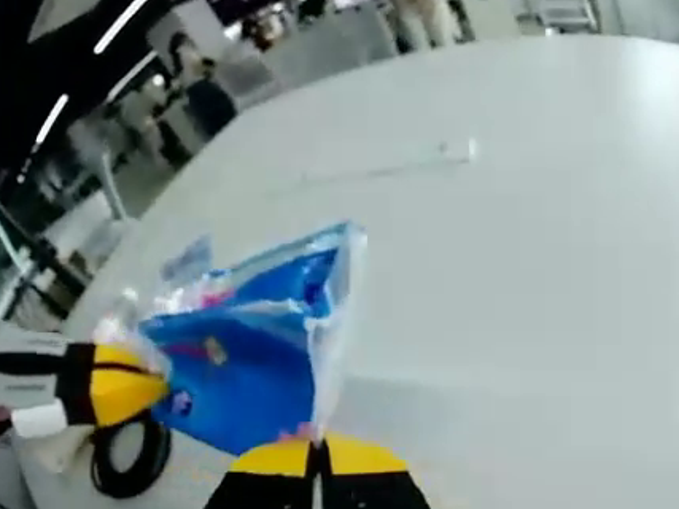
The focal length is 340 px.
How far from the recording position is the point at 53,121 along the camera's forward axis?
312.3cm

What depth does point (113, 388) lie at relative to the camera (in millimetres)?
137

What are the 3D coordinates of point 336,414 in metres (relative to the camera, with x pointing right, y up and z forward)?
(-0.001, -0.107, 0.209)

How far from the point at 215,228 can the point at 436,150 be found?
0.331 metres

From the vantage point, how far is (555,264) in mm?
220

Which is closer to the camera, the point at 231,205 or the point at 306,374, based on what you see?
the point at 306,374

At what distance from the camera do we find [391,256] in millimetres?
295

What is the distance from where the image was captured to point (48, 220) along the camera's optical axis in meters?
3.388

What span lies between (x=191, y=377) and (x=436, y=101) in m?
0.523

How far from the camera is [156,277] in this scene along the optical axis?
0.463m

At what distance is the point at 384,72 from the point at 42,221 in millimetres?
4918

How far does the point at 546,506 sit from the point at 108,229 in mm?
2144

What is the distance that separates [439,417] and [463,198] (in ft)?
0.690

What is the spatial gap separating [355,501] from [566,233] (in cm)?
26.4

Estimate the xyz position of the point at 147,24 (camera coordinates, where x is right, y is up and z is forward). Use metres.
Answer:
(-2.329, 3.038, 3.041)

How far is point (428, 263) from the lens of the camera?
0.274m

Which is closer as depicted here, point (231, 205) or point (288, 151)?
point (231, 205)

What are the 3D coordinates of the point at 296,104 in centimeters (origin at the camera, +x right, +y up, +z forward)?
(-10.4, 39.3, 81.2)

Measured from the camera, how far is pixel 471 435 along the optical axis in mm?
166

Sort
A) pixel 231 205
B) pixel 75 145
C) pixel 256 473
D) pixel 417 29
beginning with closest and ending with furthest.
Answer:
pixel 256 473
pixel 231 205
pixel 417 29
pixel 75 145

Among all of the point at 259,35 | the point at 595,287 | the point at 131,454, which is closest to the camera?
the point at 595,287

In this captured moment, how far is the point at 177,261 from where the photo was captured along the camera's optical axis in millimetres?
419

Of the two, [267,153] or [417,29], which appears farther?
[417,29]
